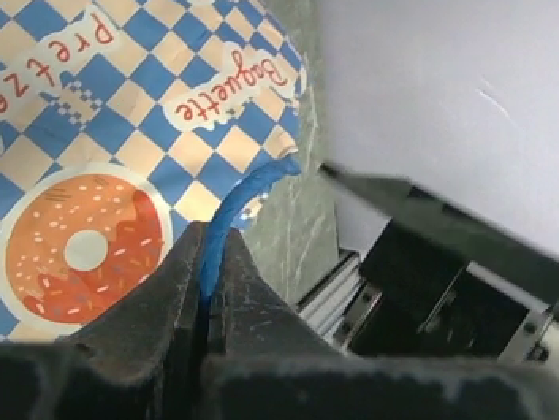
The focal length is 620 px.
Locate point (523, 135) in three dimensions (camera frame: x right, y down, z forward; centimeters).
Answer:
(29.5, -9.1, 76.3)

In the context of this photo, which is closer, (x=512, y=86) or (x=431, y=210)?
(x=431, y=210)

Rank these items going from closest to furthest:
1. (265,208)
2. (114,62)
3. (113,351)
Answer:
(113,351), (114,62), (265,208)

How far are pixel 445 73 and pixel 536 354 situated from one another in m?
0.537

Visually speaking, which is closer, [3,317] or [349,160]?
[3,317]

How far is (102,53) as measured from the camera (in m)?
0.178

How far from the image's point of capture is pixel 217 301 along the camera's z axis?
9.7cm

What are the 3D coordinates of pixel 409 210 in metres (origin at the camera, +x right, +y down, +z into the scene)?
(0.061, 0.000, 0.297)

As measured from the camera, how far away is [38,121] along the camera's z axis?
0.548ft

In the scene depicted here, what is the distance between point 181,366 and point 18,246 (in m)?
0.101

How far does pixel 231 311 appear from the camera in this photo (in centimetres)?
9.2

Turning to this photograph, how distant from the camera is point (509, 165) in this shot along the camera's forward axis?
78.8 centimetres

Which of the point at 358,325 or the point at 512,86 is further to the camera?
the point at 512,86

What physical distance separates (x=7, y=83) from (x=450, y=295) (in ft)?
0.782

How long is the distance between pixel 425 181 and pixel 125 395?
839 millimetres

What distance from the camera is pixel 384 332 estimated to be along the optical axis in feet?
1.109

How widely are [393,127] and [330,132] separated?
0.087 meters

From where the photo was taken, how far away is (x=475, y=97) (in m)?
0.773

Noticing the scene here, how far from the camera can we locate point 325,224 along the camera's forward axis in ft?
2.861

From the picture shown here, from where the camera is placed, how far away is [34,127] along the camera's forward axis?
16.6 cm

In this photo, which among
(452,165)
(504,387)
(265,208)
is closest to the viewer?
(504,387)

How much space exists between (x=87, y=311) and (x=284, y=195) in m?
0.602

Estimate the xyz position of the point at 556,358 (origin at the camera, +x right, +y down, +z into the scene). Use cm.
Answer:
(13.1, 7.0, 30.6)
